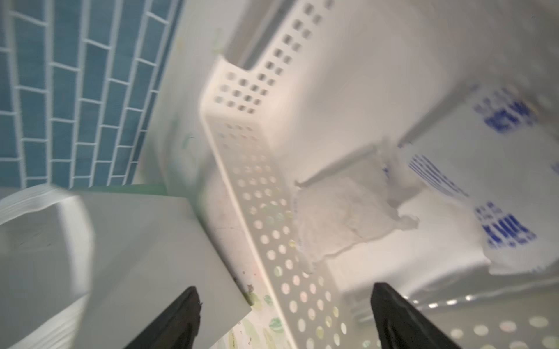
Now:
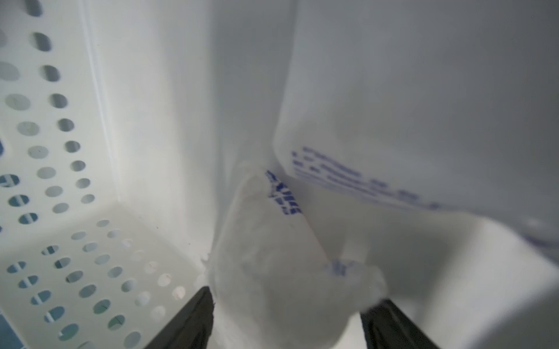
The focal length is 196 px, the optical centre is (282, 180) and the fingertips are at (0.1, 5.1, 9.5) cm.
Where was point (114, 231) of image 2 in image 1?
[254, 137]
